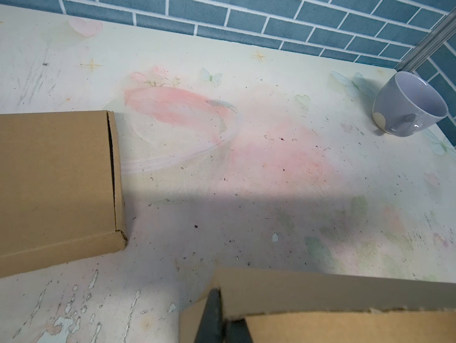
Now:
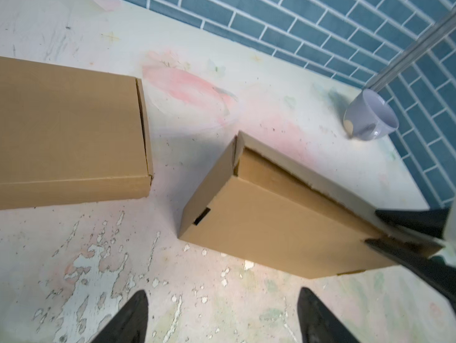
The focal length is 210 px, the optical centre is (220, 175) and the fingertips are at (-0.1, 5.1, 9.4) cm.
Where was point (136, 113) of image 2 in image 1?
[106, 155]
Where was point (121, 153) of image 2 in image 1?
[83, 208]
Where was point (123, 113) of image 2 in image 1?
[89, 159]
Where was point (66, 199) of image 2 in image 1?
[31, 266]
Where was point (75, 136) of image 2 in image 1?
[30, 196]
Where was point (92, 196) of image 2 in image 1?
[59, 258]
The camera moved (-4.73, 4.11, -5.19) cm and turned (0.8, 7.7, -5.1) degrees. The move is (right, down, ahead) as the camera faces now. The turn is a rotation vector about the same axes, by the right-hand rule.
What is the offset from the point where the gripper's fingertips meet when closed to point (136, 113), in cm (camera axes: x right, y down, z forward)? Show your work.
Same point in image 1: (106, 155)
Lens distortion: small
With the camera's turn undone = (106, 155) rotated by (-0.8, -7.7, 5.1) degrees = (69, 144)
Shift in x = 69 - 136 = -67 px
Pixels from centre = 69 - 220 = -151 px
Depth = (focal length * move right - pixels from centre * move ahead) / shift = (210 * (-4.73) - (-151) * (-5.19)) / (-67) = (-993.3 - 783.69) / (-67) = -1776.99 / (-67) = 26.5 cm
Right of the camera: about -10.7 cm
Down from the camera: about -7.4 cm
Offset = (right, down, depth) - fingertips = (-10.7, -7.4, 26.5) - (-0.1, 5.1, 9.4) = (-10.6, -12.5, 17.1) cm
Between the fingers? no
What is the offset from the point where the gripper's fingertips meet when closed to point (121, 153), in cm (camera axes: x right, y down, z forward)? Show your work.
Same point in image 1: (83, 208)
Lens distortion: small
With the camera's turn undone = (83, 208) rotated by (-0.8, -7.7, 5.1) degrees = (35, 200)
Shift in x = 35 - 121 = -86 px
Pixels from centre = 35 - 220 = -185 px
Depth = (focal length * move right - pixels from centre * move ahead) / shift = (210 * (-4.73) - (-185) * (-5.19)) / (-86) = (-993.3 - 960.15) / (-86) = -1953.45 / (-86) = 22.7 cm
Right of the camera = (x - centre x) * depth / focal length = (121 - 220) * 22.7 / 210 = -10.7 cm
Down from the camera = (y - centre y) * depth / focal length = (153 - 175) * 22.7 / 210 = -2.4 cm
Offset = (right, down, depth) - fingertips = (-10.7, -2.4, 22.7) - (-0.1, 5.1, 9.4) = (-10.6, -7.5, 13.3) cm
Between the fingers? no
